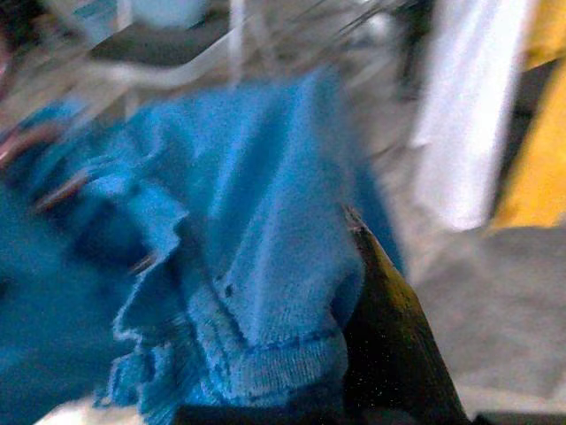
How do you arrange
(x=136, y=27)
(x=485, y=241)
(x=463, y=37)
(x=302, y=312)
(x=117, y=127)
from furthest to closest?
(x=136, y=27) > (x=485, y=241) > (x=463, y=37) > (x=117, y=127) > (x=302, y=312)

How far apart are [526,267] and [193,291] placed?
0.948 m

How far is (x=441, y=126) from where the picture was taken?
2.395 feet

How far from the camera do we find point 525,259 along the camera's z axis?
0.831 meters

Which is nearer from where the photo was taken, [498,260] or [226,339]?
[226,339]

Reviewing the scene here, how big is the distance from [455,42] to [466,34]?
2.1cm

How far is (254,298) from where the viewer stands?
0.067 metres

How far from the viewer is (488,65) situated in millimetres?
587

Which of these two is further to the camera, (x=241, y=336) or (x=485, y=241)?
(x=485, y=241)

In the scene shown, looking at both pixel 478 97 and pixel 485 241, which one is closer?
pixel 478 97

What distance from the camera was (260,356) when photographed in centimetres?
6.1

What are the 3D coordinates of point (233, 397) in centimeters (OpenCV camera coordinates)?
(-0.9, 3.3, 6.3)

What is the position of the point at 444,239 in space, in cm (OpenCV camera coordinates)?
(40.1, 7.4, 88.5)

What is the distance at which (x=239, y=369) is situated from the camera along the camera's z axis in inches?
2.46

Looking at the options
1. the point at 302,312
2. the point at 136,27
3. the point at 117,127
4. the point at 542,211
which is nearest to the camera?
the point at 302,312

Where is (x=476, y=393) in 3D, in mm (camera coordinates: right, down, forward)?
(367, 348, 675)

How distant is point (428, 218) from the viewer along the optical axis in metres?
0.926

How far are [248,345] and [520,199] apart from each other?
806 mm

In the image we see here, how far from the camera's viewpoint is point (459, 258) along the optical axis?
0.853 m

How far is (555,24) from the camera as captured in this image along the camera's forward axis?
0.463 metres

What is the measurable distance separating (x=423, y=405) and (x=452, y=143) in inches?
30.05

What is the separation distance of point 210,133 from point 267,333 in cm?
6.9
